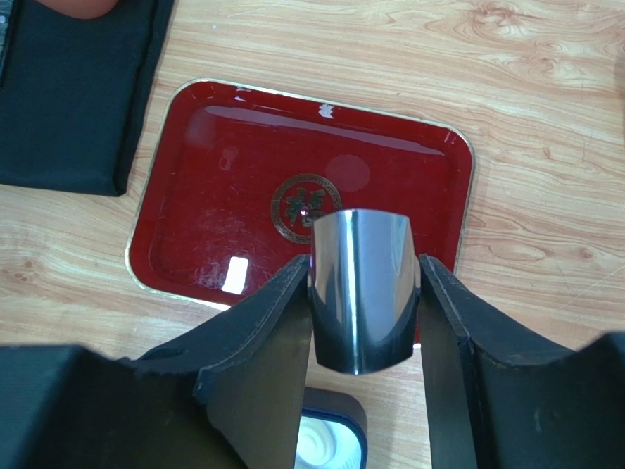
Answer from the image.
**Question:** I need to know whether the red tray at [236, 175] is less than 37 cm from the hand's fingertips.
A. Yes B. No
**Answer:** A

